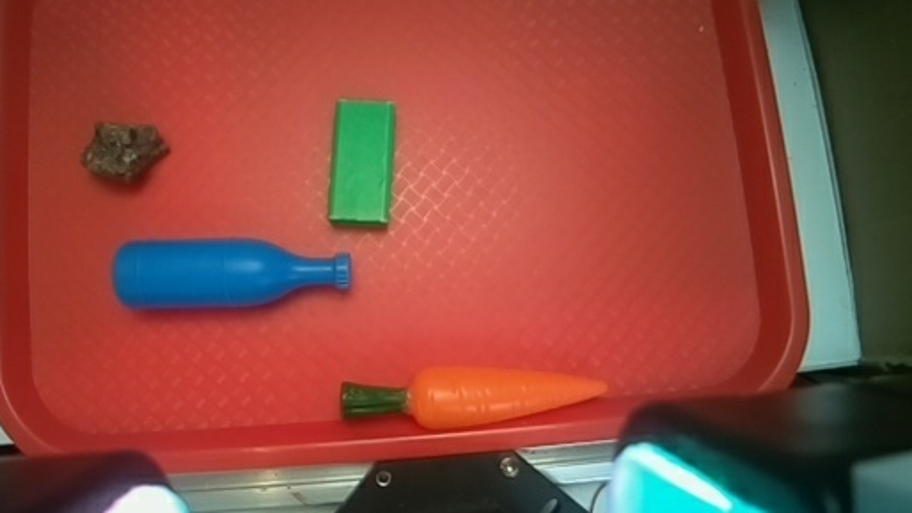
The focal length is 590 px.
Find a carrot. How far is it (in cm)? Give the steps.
Position in the image: (481, 393)
Endpoints: (341, 399), (589, 399)
Size in pixels = 589 − 341 = 248 px
Physical size ≈ 11.6 cm
Distance from the camera = focal length × physical size ÷ size in pixels = 590 × 11.6 ÷ 248 = 27.6 cm
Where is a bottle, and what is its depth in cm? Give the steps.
Position in the image: (224, 277)
Endpoints: (114, 275), (352, 275)
Size in pixels = 352 − 114 = 238 px
Physical size ≈ 10.9 cm
Distance from the camera = focal length × physical size ÷ size in pixels = 590 × 10.9 ÷ 238 = 27.0 cm
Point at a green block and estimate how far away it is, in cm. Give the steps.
Position in the image: (364, 160)
Endpoints: (359, 225), (364, 99)
Size in pixels = √((364 − 359)² + (225 − 99)²) = 126 px
Physical size ≈ 6.1 cm
Distance from the camera = focal length × physical size ÷ size in pixels = 590 × 6.1 ÷ 126 = 28.6 cm
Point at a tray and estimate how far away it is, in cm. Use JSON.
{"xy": [632, 64], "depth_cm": 29.7}
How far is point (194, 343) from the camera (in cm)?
28.2
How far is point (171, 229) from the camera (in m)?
0.286
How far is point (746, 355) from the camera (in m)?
0.285
